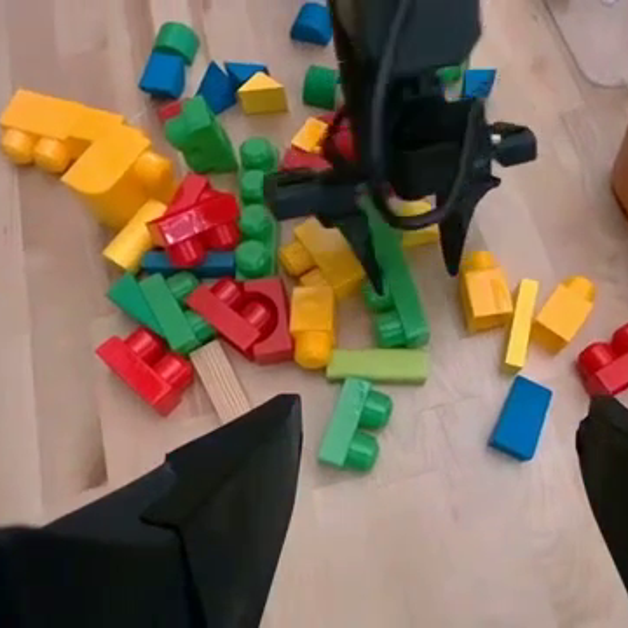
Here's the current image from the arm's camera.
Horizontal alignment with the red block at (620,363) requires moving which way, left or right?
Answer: Right.
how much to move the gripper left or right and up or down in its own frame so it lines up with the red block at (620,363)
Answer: Right by 6.1 inches; down by 4.8 inches.
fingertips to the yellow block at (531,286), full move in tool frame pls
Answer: Right by 3.8 inches; down by 3.0 inches; forward by 12.8 inches.
